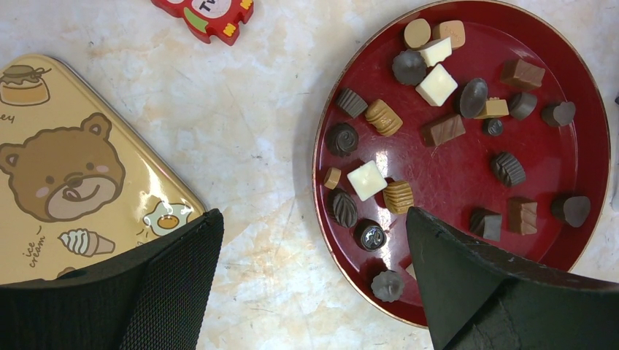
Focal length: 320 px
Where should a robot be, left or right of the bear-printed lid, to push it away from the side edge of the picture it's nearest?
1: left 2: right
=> 1
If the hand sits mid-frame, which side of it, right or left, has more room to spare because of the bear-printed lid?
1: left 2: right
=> 2
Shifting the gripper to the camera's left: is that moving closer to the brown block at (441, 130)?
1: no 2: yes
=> 1
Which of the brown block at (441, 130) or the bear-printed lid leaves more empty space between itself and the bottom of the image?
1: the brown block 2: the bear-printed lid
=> 1
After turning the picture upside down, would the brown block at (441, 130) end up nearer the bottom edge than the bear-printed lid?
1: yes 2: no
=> 1
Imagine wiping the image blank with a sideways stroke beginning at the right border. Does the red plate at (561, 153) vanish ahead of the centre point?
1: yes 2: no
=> 1
